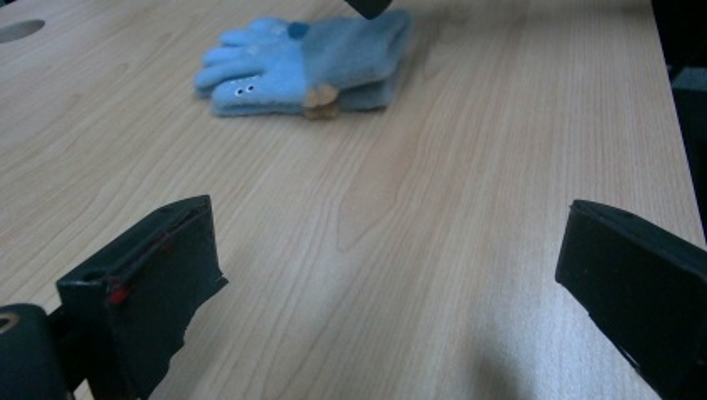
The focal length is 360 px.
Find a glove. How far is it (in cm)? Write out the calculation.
Pixel: (307, 69)
Opposite edges: (196, 73), (401, 60)
Apparent span = √((401 - 196)² + (73 - 60)²) = 205 px
True span ≈ 12.5 cm
Distance from the camera = focal length × true span / apparent span = 360 × 12.5 / 205 = 22.0 cm
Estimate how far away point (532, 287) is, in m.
0.128
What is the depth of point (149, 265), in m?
0.063
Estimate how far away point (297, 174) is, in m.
0.176
